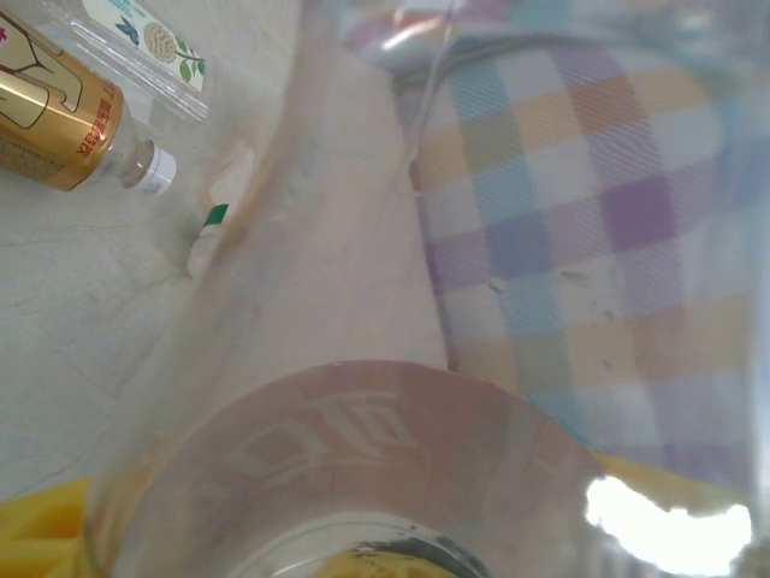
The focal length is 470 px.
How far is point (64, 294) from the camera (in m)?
0.262
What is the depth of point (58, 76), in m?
0.219
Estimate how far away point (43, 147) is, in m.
0.221
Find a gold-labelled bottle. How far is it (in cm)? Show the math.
Position in the image: (67, 135)
Edge pixels: (30, 177), (99, 77)
Apparent size = sqrt((99 - 30)^2 + (177 - 77)^2) = 121 px
Real size: about 6.1 cm
Depth = focal length * real size / apparent size = 470 * 6.1 / 121 = 23.7 cm
